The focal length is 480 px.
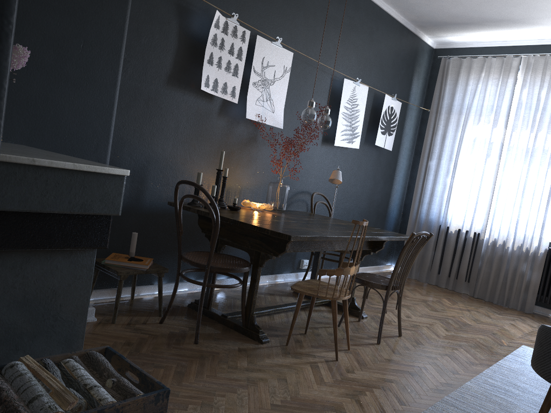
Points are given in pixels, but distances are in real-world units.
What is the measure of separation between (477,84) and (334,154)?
2094 millimetres

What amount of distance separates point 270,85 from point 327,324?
1957 mm

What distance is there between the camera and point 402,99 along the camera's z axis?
579 cm

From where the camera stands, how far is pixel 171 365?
95.2 inches

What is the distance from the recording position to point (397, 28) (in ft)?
17.7

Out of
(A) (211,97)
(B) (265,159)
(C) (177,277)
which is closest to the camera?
(C) (177,277)

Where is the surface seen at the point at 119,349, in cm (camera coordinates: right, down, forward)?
(-82, 71, 249)

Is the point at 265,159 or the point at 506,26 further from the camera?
the point at 506,26

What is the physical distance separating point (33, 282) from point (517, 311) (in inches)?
197

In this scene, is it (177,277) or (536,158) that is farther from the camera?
(536,158)

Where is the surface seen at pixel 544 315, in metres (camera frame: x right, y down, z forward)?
(2.92, 1.11, 5.18)

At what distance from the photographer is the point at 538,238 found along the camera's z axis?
5.15m

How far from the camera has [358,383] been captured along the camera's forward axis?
259 centimetres

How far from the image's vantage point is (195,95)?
137 inches

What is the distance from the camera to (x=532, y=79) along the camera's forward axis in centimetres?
519

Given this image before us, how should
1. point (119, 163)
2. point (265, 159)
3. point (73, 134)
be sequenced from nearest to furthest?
1. point (73, 134)
2. point (119, 163)
3. point (265, 159)

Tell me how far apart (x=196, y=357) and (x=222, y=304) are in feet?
3.39

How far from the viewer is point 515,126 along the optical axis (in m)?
5.28

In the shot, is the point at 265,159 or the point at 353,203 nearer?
the point at 265,159

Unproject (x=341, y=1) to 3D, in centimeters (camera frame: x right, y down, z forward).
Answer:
(63, -203, 455)

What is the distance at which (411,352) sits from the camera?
128 inches

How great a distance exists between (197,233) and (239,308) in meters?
0.68

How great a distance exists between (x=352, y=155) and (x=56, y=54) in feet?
11.1
